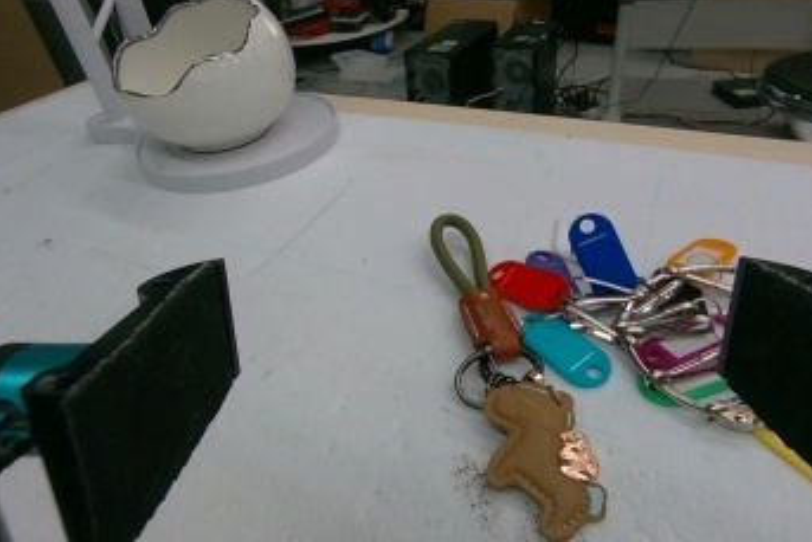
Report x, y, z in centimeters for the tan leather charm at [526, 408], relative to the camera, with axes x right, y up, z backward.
(4.0, -5.8, -19.7)
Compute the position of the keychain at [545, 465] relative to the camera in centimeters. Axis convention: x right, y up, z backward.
(4.4, -7.4, -18.2)
